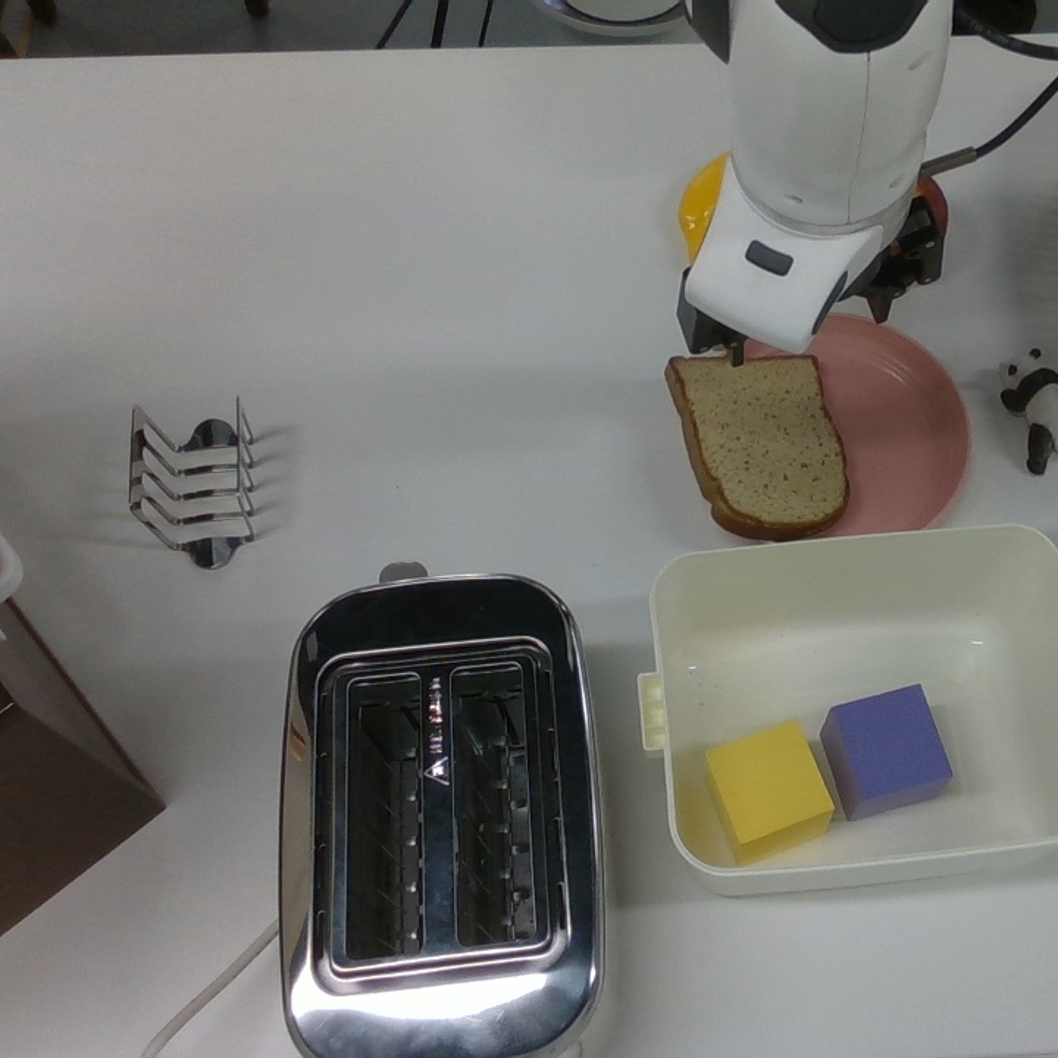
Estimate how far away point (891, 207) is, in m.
0.588
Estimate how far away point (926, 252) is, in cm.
71.9
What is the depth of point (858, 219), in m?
0.583
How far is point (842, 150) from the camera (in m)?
0.521
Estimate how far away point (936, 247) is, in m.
0.717
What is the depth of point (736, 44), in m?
0.509
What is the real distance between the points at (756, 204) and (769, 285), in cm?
3.7
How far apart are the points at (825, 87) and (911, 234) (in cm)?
23.3
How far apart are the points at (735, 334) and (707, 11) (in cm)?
22.8
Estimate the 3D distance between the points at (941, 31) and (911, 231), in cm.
22.6
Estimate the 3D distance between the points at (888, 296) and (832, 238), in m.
0.179
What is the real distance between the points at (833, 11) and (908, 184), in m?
0.131
